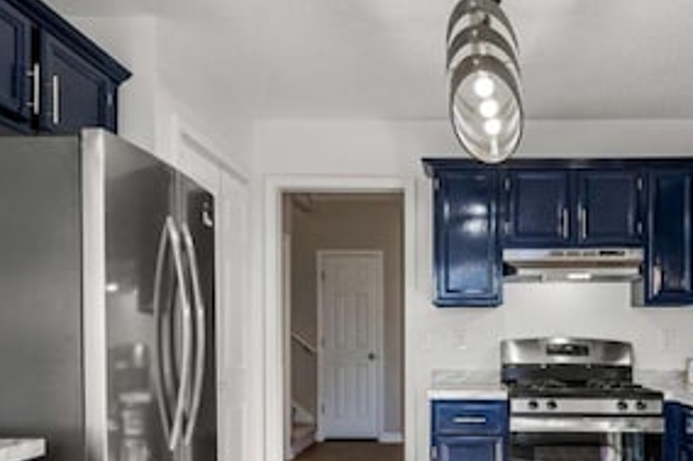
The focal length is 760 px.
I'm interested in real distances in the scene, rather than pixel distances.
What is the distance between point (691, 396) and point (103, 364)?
8.75 feet

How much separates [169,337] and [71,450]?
48 centimetres

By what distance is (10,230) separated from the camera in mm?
2228

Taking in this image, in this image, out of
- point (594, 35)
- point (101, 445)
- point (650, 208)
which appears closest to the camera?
point (101, 445)

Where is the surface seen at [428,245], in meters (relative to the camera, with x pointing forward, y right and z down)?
(4.60, 0.50, 0.10)

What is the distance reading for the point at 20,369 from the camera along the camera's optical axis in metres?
2.17

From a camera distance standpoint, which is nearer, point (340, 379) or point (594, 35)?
point (594, 35)

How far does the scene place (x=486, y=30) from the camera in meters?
2.08

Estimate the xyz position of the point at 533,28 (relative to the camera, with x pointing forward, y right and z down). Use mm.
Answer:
(3276, 794, -833)

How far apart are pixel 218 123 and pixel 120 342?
2.09 m

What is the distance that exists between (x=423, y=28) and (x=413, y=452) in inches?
97.9

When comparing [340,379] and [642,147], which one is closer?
[642,147]

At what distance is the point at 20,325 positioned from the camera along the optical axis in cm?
218

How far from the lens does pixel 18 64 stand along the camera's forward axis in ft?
8.95

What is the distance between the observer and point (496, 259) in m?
4.25

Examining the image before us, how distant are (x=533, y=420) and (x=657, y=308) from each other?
47.9 inches

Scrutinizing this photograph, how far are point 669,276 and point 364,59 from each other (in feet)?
6.65

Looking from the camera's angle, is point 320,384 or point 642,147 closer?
point 642,147

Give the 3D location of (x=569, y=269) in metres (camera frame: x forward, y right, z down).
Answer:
(4.25, 1.28, 0.22)

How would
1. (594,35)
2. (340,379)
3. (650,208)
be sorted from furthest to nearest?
1. (340,379)
2. (650,208)
3. (594,35)

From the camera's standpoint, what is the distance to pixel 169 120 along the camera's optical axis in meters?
3.46

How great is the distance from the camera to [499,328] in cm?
445

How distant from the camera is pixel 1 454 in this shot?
1.88 meters
